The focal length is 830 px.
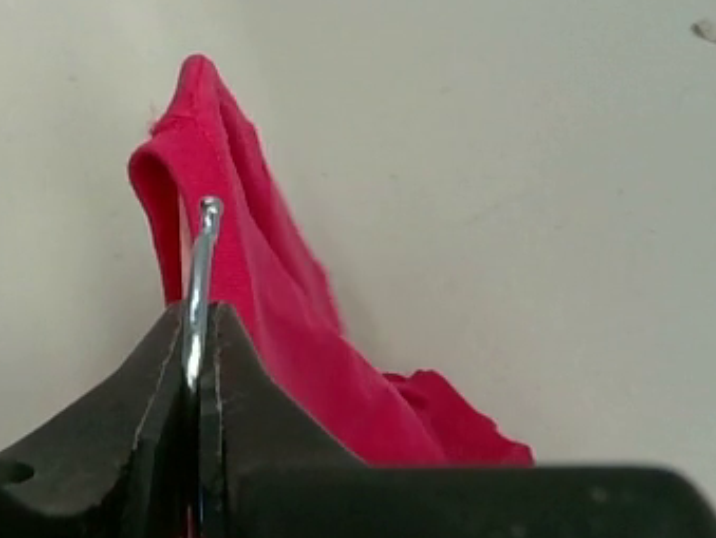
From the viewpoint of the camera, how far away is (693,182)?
646mm

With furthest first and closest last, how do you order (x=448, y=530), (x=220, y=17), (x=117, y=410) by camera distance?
(x=220, y=17) > (x=117, y=410) > (x=448, y=530)

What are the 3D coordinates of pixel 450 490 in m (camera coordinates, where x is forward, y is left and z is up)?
(0.036, -0.004, -0.009)

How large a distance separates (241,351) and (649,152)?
1.959ft

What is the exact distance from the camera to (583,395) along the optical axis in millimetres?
558

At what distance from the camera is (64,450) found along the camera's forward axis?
3.06 inches

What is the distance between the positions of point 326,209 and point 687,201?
0.863 ft

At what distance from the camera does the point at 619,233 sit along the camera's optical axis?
619mm

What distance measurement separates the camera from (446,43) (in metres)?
0.690

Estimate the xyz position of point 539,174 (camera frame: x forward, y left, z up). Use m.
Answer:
(0.637, -0.133, 0.071)

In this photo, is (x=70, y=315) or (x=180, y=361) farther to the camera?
(x=70, y=315)

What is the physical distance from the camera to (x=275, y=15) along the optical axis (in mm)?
687

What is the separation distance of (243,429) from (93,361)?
47.3 centimetres

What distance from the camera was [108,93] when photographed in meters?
0.632

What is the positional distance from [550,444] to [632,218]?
18.6cm

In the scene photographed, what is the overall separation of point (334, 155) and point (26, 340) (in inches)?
10.29

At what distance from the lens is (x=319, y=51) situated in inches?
26.53

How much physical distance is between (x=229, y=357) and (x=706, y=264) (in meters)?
0.564

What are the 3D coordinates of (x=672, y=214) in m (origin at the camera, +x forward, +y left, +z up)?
(0.631, -0.224, 0.040)

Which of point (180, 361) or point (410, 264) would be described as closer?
point (180, 361)

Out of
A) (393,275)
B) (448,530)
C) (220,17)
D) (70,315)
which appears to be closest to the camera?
(448,530)

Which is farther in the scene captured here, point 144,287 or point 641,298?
point 641,298

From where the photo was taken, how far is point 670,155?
656 mm
